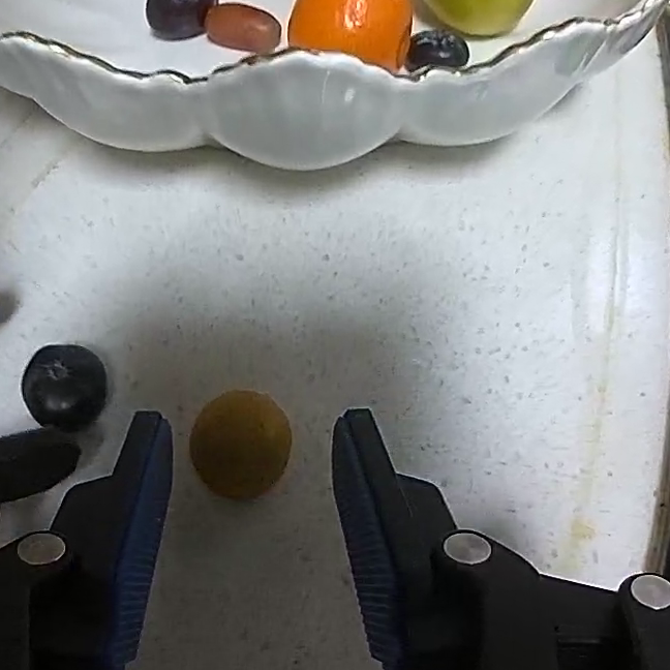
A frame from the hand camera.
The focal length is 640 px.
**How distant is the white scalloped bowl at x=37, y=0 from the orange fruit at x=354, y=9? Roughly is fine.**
0.14 meters

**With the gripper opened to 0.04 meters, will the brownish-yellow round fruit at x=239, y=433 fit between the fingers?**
yep

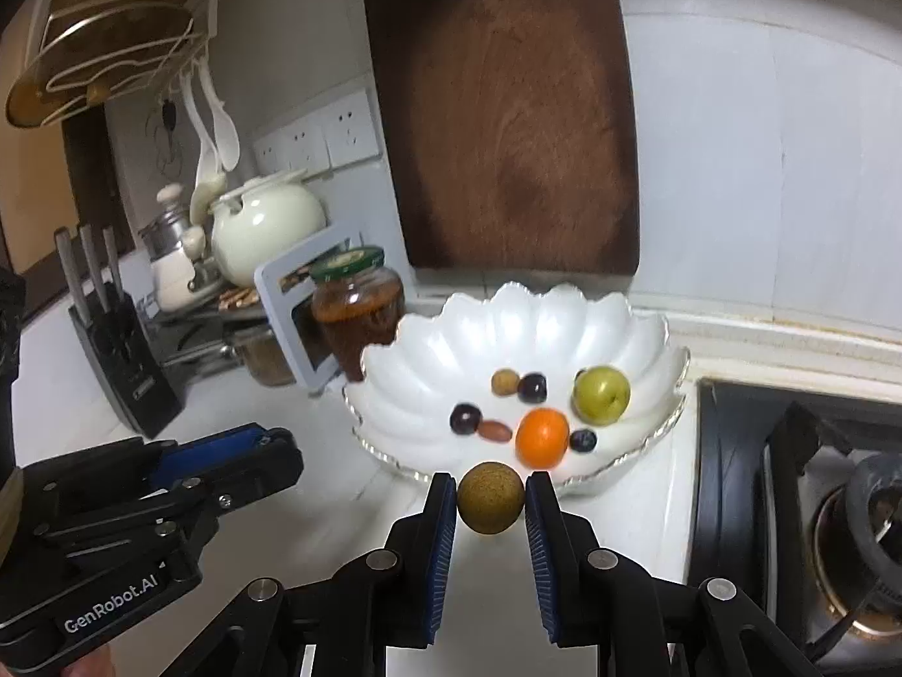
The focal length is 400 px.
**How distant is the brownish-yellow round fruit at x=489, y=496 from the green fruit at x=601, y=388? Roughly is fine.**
0.21 meters

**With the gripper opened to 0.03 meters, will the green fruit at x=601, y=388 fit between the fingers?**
nope

